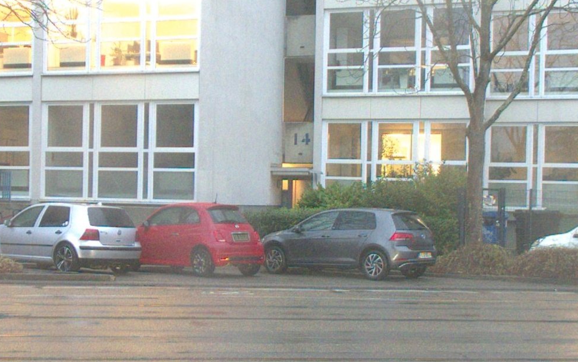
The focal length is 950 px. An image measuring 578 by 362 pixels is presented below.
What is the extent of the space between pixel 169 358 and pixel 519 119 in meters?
26.2

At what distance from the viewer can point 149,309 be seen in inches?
519

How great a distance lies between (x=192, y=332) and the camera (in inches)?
440

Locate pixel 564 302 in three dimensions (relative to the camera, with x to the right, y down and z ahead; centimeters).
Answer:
(461, 195, 1624)

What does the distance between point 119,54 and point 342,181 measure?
9.44m

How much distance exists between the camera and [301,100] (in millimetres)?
38306

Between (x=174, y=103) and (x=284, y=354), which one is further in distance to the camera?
(x=174, y=103)

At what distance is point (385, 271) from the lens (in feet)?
65.1

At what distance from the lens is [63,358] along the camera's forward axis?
9.34 m

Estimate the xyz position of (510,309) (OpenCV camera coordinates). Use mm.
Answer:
(3305, 1844, 14405)

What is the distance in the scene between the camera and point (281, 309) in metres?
13.8

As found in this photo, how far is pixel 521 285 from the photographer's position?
19.3m

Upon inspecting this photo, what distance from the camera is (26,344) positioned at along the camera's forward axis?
32.8ft

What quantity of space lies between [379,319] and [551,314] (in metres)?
2.95

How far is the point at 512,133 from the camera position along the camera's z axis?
127 ft

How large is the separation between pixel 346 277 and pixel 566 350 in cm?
1011

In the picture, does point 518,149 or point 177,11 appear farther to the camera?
point 518,149

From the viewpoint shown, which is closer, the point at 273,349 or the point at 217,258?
the point at 273,349

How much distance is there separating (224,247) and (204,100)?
29.3 ft

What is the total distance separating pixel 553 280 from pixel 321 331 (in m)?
9.88

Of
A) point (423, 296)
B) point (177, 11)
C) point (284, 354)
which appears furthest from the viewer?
point (177, 11)

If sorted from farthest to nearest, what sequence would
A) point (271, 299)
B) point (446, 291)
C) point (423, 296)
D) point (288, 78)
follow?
point (288, 78) > point (446, 291) > point (423, 296) > point (271, 299)

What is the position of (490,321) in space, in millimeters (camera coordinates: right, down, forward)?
(2711, 1813, 12980)
